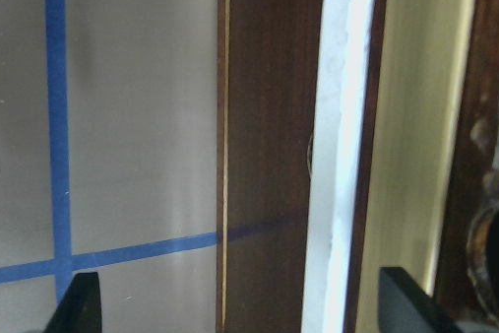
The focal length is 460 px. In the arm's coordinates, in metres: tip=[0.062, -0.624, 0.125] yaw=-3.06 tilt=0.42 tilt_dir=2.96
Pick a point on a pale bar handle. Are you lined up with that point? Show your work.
Pale bar handle: at (342, 144)
Spot straight below the gripper: (136, 167)
Error right in the picture ≈ 0.021 m
Error up in the picture ≈ 0.055 m
Picture right, in the arm's axes = (cos(yaw), sin(yaw)) = (cos(-3.06), sin(-3.06)) = (-0.997, -0.082)
Picture up, in the arm's axes = (-sin(yaw), cos(yaw)) = (0.082, -0.997)
Move = error right * picture right + error up * picture up = 0.021 * (-0.997, -0.082) + 0.055 * (0.082, -0.997) = (-0.016, -0.057) m
New position = tip + move = (0.062, -0.624) + (-0.016, -0.057) = (0.046, -0.681) m
Distance to move = sqrt((-0.016)^2 + (-0.057)^2) = 0.059 m
Lined up (within 0.02 m)? 0.059 >= 0.02, so no
